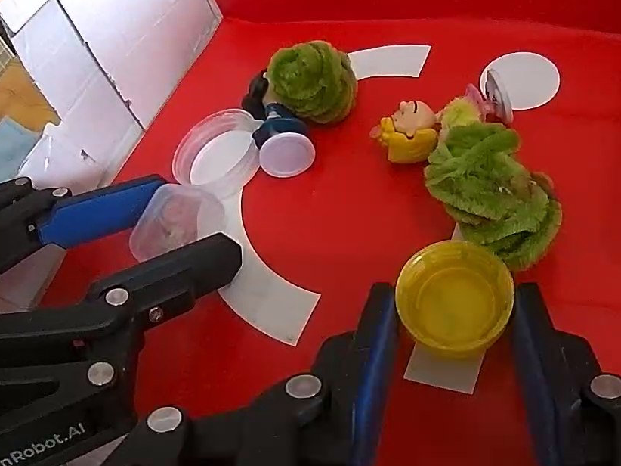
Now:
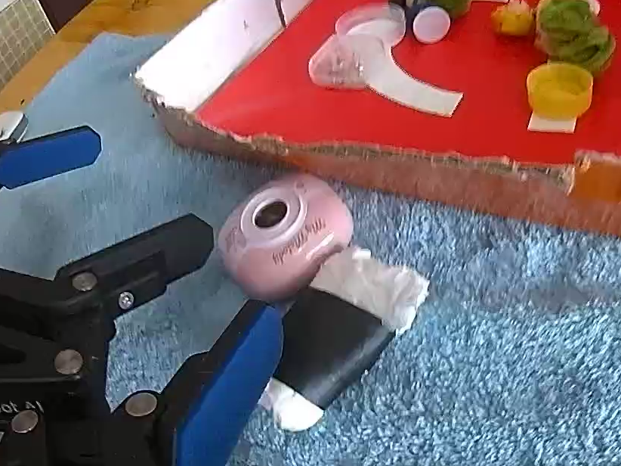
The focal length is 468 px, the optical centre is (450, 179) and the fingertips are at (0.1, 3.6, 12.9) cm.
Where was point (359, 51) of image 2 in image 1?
[195, 206]
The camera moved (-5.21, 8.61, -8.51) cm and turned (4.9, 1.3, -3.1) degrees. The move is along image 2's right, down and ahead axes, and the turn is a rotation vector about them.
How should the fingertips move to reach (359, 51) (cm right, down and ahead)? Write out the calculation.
In image 1: (195, 206)
Lens distortion: too large to triangulate
Depth ≈ 23.9 cm
Right of the camera ≈ -4.8 cm
Down from the camera ≈ -6.8 cm
From the fingertips = (right, down, depth) - fingertips = (-4.8, -6.8, 23.9) - (0.1, 3.6, 12.9) = (-4.9, -10.4, 11.0) cm
Between the fingers? no
